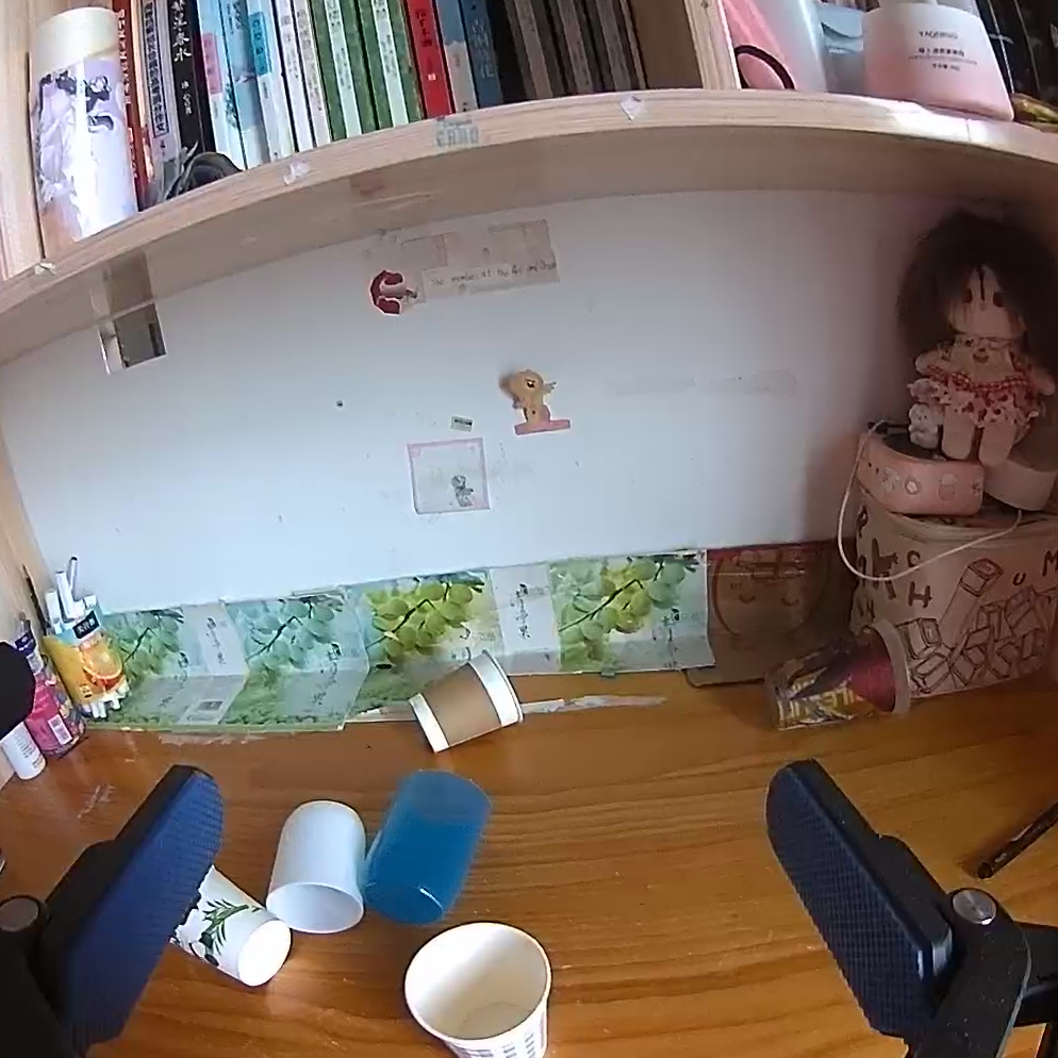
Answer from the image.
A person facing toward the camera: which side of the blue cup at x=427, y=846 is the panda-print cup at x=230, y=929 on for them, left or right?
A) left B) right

B) right

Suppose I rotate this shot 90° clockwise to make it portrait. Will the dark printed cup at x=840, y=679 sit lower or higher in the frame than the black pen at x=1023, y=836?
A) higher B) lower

A) higher

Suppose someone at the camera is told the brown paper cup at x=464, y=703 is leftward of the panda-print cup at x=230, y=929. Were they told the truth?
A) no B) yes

A) no

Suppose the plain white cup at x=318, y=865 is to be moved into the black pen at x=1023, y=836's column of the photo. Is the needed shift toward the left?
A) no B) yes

A) no

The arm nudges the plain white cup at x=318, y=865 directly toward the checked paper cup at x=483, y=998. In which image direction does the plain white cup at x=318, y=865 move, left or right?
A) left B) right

B) right

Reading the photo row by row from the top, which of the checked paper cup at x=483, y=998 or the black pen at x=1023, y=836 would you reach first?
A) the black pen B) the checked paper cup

A) the black pen

